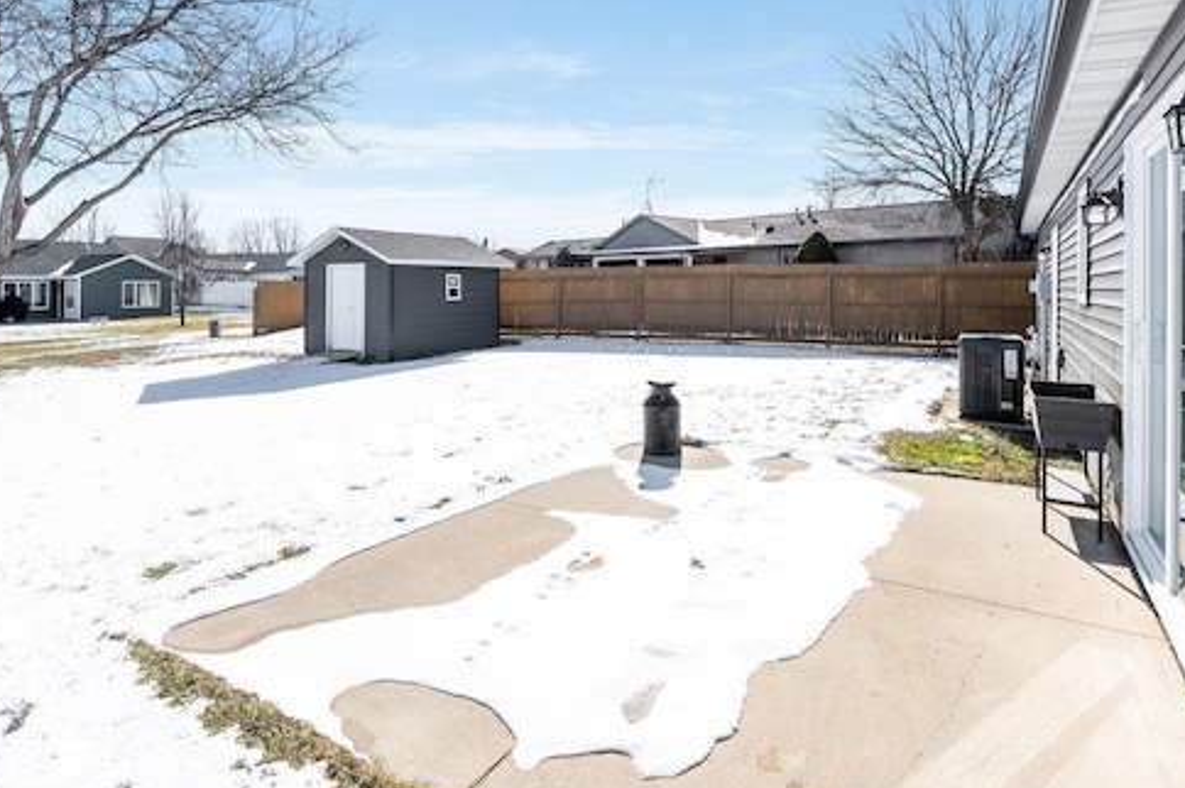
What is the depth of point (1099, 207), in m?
4.443
